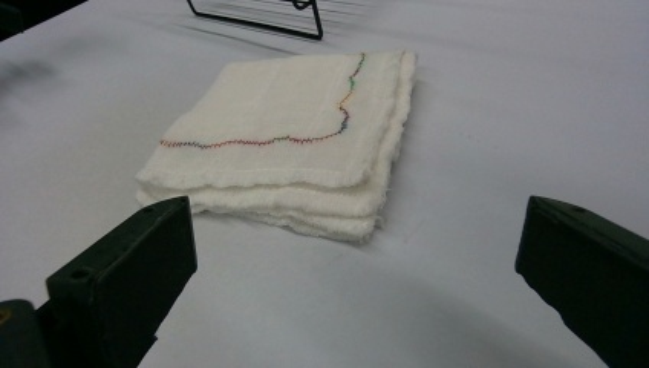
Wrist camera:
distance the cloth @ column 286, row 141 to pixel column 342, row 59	9 cm
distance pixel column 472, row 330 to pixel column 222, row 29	35 cm
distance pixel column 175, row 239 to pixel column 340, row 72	18 cm
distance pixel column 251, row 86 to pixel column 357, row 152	10 cm
